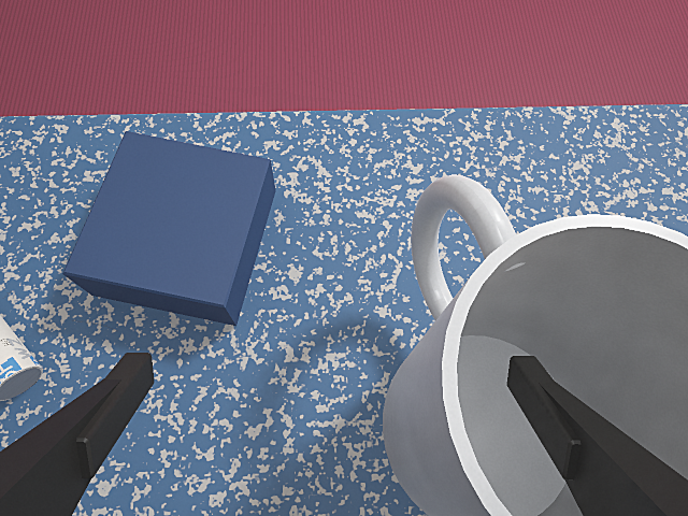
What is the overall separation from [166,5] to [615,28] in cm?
99.0

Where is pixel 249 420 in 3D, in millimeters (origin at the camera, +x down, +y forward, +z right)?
(64, 201, -37)

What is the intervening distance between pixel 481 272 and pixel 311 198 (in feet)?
0.458

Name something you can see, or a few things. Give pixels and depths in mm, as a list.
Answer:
- box (175, 228): 200 mm
- mug (550, 310): 169 mm

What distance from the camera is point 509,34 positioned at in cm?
111.7

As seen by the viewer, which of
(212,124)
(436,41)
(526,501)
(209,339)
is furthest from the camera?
(436,41)

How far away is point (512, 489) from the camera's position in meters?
0.191

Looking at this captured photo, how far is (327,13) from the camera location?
1120 millimetres

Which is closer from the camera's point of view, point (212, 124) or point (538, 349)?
point (538, 349)

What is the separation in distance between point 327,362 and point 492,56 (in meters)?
1.052

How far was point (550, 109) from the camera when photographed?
0.864ft

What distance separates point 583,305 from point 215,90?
3.275ft

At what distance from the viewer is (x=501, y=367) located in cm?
20.8

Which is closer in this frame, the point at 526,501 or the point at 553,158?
the point at 526,501

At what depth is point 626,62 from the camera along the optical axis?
1.100 m

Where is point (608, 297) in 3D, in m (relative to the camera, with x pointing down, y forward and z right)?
(0.011, 0.146, 0.076)

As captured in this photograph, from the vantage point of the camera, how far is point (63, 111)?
99.8 centimetres

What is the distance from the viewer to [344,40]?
109.3cm
